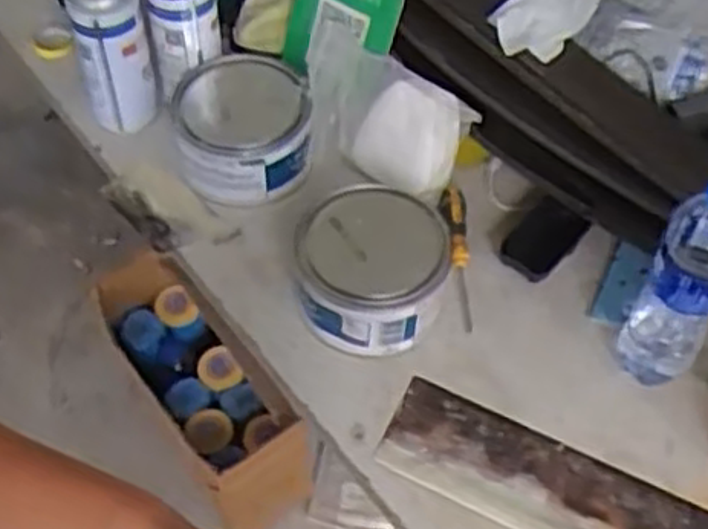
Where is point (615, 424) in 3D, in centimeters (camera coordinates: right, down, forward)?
(21.7, 13.3, 80.4)

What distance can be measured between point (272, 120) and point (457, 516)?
1.241 feet

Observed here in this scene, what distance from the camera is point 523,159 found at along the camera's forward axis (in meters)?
0.88

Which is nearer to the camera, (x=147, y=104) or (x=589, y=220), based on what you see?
(x=589, y=220)

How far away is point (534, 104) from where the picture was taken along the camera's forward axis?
89.9 centimetres

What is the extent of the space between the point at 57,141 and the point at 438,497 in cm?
134.4

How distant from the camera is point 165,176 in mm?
940

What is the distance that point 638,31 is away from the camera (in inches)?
36.56

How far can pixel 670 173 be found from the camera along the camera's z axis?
0.83 meters

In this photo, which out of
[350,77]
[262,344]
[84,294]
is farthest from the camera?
[84,294]

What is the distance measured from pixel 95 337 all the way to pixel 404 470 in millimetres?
1039

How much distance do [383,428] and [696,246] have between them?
0.947 ft

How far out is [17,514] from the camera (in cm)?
43.7

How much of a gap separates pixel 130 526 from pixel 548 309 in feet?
1.73

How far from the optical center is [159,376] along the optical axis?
4.596 ft

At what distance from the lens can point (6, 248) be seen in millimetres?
1764

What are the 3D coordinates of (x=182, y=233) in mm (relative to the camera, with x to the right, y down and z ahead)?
(-161, -29, 918)

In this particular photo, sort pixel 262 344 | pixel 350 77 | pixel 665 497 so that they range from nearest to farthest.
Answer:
pixel 665 497 < pixel 262 344 < pixel 350 77

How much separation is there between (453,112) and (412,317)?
203mm

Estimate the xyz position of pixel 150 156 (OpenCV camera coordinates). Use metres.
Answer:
(-0.197, -0.105, 0.947)

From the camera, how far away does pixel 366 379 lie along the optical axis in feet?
2.74

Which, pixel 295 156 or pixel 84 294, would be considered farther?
pixel 84 294

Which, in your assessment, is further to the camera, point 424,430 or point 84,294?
point 84,294
